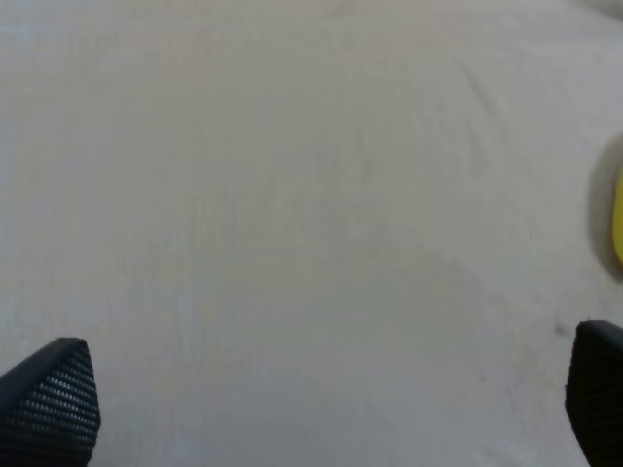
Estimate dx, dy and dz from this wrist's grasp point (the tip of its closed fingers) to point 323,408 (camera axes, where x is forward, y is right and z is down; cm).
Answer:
(24.3, 0.2, 7.8)

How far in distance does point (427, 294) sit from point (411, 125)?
0.513 ft

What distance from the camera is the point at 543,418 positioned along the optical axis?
363mm

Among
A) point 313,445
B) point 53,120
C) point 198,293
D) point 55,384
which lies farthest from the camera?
point 53,120

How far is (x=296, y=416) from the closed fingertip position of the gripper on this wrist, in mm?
254

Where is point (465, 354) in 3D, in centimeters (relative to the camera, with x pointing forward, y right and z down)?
(38.4, 9.8, 7.7)

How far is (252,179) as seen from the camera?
45.8 centimetres

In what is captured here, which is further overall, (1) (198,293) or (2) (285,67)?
(2) (285,67)

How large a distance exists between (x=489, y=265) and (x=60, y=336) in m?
0.29

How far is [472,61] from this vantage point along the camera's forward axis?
1.761 feet

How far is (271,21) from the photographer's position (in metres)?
0.56

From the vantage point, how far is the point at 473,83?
1.712 feet

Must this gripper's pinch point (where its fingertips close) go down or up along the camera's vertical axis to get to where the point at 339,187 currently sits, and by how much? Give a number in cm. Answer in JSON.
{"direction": "up", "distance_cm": 6.5}

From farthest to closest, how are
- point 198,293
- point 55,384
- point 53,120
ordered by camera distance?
point 53,120, point 198,293, point 55,384

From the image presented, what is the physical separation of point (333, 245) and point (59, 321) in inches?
7.46

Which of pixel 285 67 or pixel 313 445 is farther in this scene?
pixel 285 67

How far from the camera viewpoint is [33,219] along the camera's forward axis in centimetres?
43.3

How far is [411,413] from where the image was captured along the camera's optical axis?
1.192 feet

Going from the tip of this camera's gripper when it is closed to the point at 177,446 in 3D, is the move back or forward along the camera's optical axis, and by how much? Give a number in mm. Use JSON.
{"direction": "forward", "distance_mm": 230}

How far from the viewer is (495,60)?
53.8 centimetres

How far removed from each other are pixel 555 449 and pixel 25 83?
48.7 cm

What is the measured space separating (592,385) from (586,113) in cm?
45.1

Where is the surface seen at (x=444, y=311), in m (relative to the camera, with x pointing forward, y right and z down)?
(0.400, 0.088, 0.052)

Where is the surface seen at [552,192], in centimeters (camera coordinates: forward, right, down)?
(45.8, 18.2, -3.3)

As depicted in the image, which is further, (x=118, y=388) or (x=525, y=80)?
(x=525, y=80)

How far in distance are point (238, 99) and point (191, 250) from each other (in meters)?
0.15

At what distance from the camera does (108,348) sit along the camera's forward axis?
0.38 metres
